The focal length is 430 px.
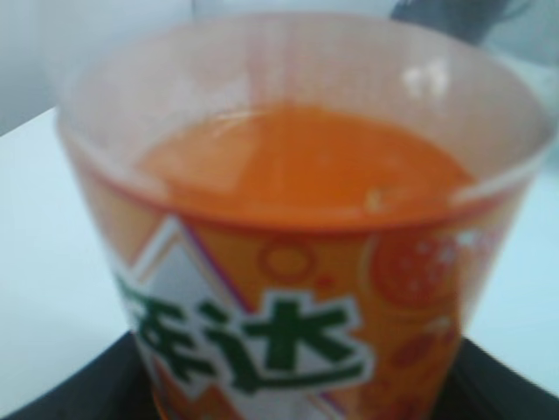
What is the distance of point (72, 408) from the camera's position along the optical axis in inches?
2.73

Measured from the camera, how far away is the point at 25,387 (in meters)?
0.17

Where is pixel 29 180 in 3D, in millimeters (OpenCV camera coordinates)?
(-163, -10, 282)

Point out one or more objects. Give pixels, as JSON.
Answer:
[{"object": "bottle", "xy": [297, 254]}]

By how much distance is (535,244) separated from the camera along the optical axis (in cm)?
24.0

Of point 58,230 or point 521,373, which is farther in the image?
point 58,230

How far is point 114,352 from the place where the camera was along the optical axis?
88 millimetres

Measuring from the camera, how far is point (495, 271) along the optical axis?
0.736 ft

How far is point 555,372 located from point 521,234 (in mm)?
85

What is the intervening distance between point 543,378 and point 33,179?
0.30m

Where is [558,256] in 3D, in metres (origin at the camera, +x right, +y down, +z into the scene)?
(0.150, 0.033, 0.233)

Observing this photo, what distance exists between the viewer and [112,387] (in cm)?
7.5

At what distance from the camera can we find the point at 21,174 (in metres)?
0.29

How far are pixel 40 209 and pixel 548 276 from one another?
285 millimetres

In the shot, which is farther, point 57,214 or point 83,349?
point 57,214

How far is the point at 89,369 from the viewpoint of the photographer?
8.1 cm

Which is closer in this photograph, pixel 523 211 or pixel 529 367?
pixel 529 367
